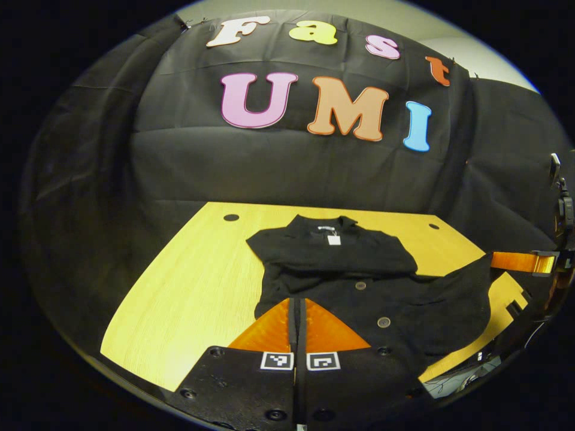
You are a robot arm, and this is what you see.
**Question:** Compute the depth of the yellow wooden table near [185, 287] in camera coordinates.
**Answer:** Looks like 29.0 centimeters.

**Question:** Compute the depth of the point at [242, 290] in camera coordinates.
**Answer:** Looks like 30.5 centimeters.

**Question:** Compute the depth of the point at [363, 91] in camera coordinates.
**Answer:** Looks like 55.5 centimeters.

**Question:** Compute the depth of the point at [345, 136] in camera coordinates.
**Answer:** Looks like 65.4 centimeters.

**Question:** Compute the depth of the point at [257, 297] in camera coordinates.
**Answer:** Looks like 29.1 centimeters.

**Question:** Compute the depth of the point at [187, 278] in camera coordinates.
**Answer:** Looks like 31.4 centimeters.

